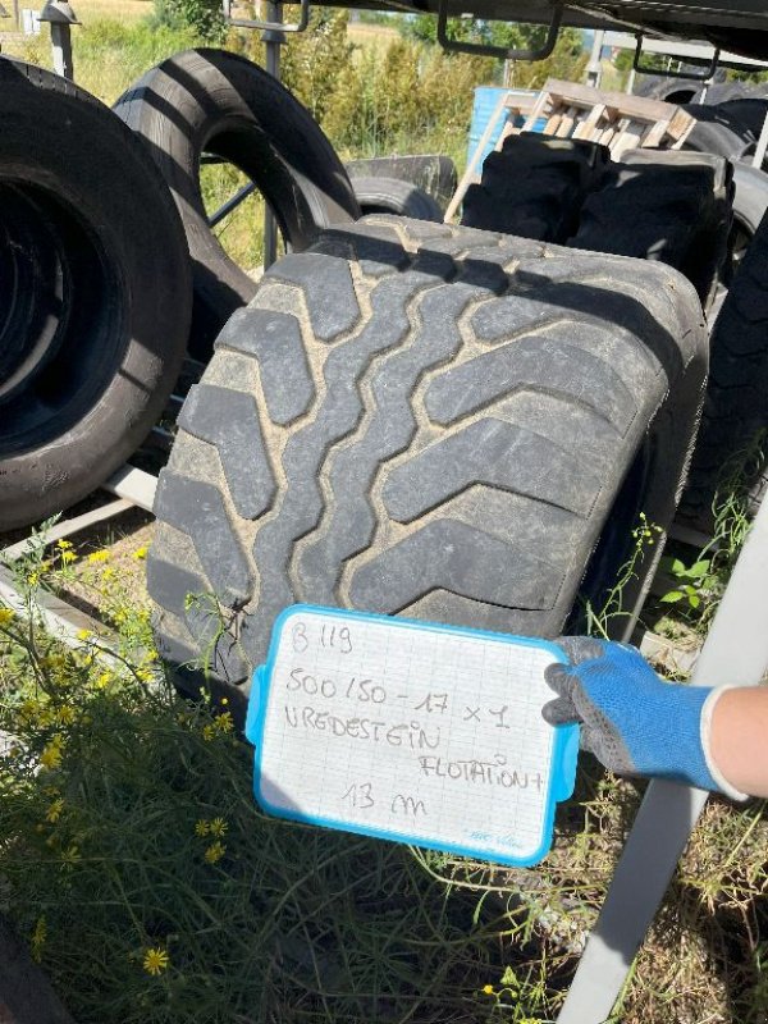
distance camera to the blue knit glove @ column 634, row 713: 132 cm
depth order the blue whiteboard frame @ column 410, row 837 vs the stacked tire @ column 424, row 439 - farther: the stacked tire
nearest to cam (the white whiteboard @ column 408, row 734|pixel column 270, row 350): the white whiteboard @ column 408, row 734
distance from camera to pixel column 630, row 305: 168 cm
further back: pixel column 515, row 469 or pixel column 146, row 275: pixel column 146, row 275
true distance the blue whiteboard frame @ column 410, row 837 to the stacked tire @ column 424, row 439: 44 cm
